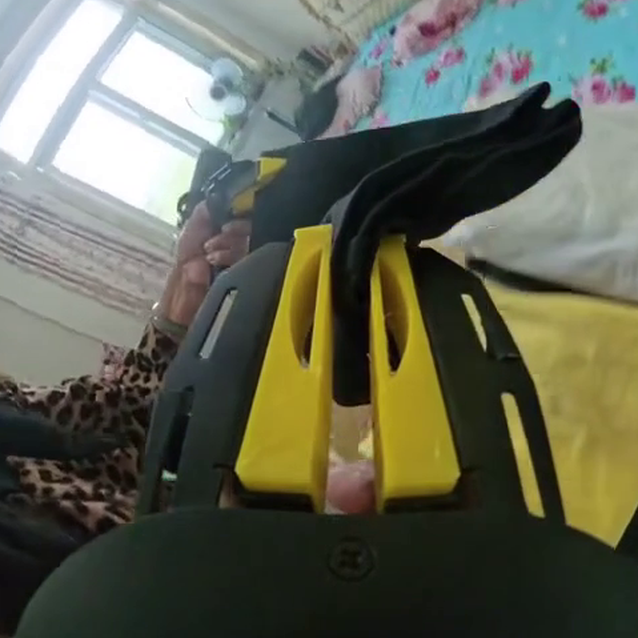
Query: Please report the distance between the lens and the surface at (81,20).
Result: 1.757 m.
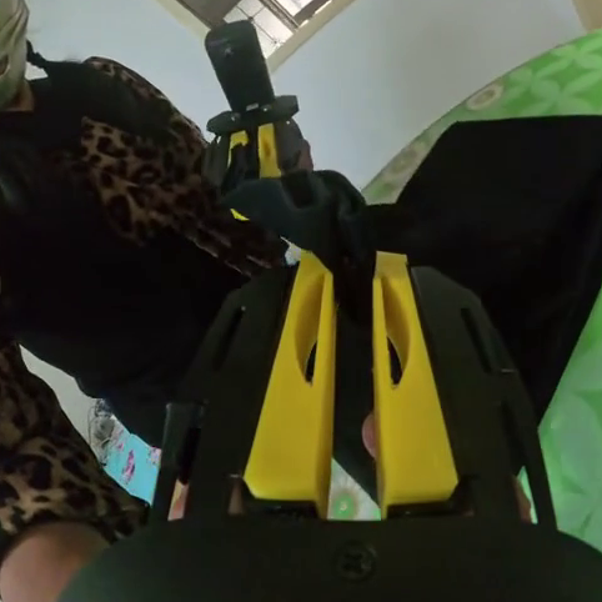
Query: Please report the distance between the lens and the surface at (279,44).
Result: 1.612 m.
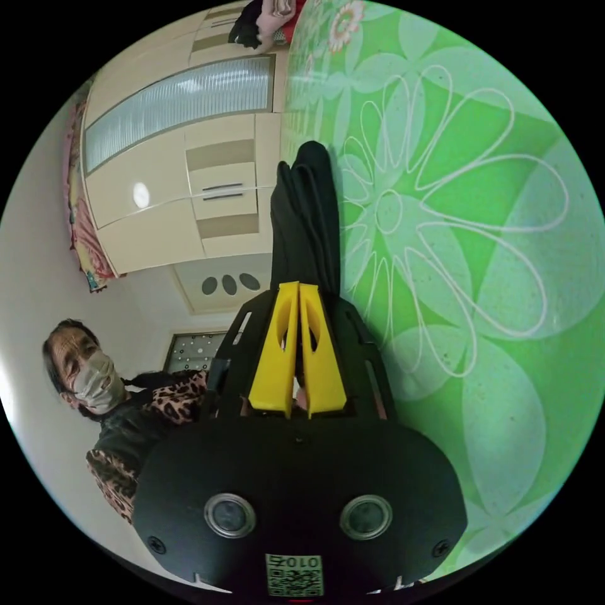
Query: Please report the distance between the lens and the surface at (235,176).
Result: 0.811 m.
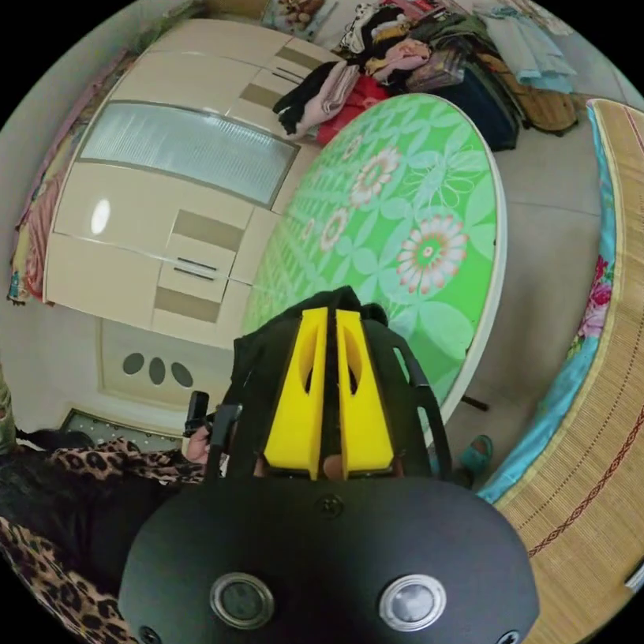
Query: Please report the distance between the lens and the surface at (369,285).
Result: 0.234 m.
